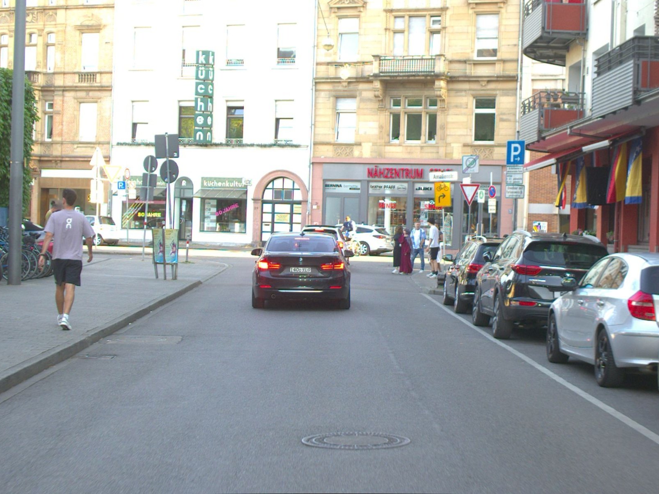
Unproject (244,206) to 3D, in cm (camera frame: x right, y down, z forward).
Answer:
(-440, -210, 7303)

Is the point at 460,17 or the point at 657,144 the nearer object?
the point at 657,144

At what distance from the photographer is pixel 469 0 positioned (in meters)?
68.3

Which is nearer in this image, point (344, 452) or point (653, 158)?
point (344, 452)

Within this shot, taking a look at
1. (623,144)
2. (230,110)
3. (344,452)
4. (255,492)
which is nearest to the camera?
(255,492)

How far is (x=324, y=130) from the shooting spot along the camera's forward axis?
71235 millimetres

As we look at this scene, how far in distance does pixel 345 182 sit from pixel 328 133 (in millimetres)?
2616

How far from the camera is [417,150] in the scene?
69327mm

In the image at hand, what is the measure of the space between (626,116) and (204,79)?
152 ft

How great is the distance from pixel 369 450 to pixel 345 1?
2456 inches

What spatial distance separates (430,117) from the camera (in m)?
75.1

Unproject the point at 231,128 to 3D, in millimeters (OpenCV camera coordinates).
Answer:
(-5122, -6147, 73449)

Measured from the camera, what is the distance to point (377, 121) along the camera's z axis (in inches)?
2761

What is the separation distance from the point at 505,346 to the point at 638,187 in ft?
48.0

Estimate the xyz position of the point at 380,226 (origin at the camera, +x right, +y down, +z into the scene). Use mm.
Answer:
(2395, -973, 65877)

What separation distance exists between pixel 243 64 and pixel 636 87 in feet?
154

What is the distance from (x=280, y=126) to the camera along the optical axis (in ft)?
237

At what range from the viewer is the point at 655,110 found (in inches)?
1114

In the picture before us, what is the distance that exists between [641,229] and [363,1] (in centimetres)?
3844

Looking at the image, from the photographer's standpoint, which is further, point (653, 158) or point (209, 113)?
point (209, 113)

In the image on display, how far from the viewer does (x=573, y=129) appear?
38425 millimetres

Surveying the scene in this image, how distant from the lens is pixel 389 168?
229ft

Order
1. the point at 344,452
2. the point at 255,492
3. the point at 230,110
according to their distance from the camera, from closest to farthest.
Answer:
the point at 255,492, the point at 344,452, the point at 230,110
